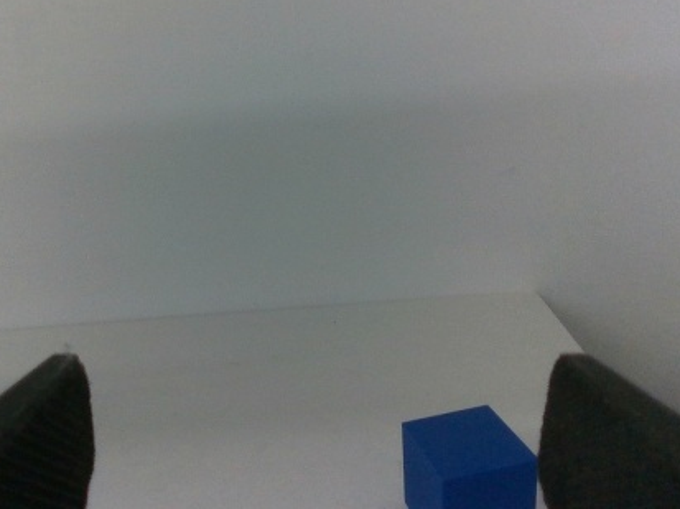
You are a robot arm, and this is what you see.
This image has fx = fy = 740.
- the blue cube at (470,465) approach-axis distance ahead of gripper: 6.9 inches
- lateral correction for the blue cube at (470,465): right
